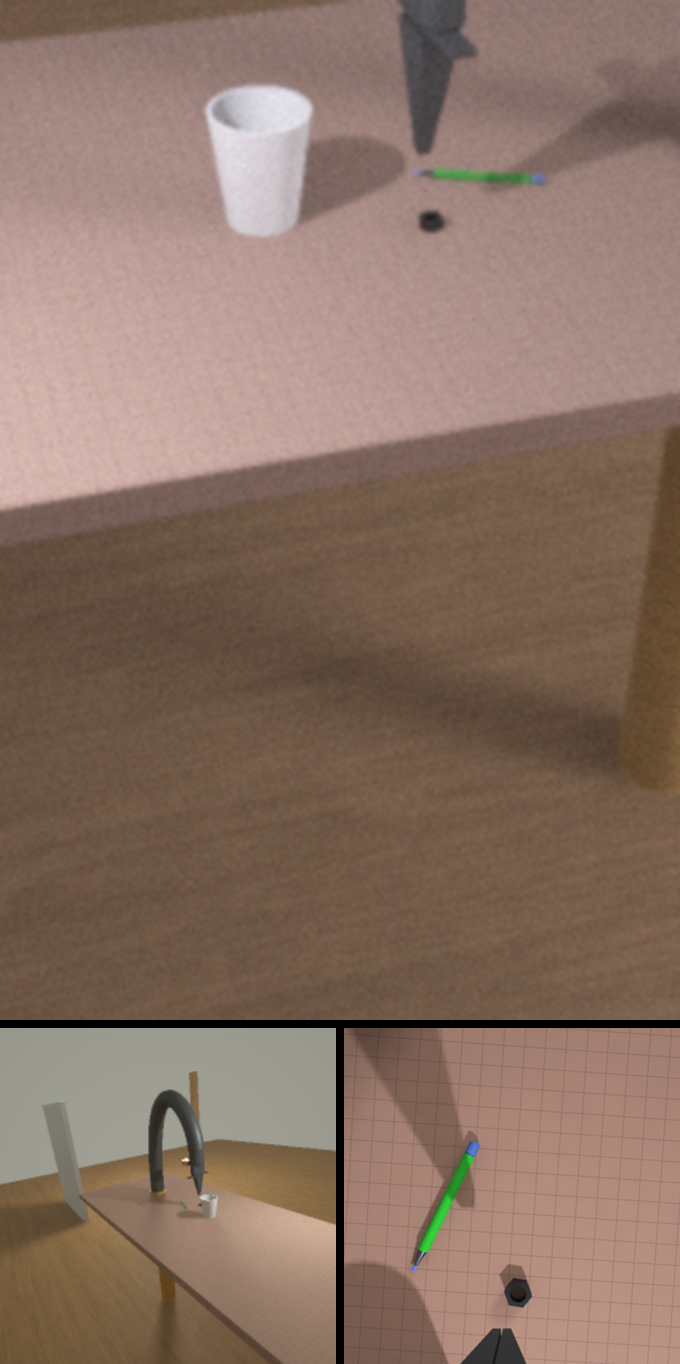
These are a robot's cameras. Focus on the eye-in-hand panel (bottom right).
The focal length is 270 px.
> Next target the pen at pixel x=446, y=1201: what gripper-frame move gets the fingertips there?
Left 1.5 inches; up 2.6 inches; forward 1.8 inches.
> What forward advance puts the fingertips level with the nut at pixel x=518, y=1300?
2.0 inches.
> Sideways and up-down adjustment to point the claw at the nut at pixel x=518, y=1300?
Right 0.3 inches; up 0.0 inches.
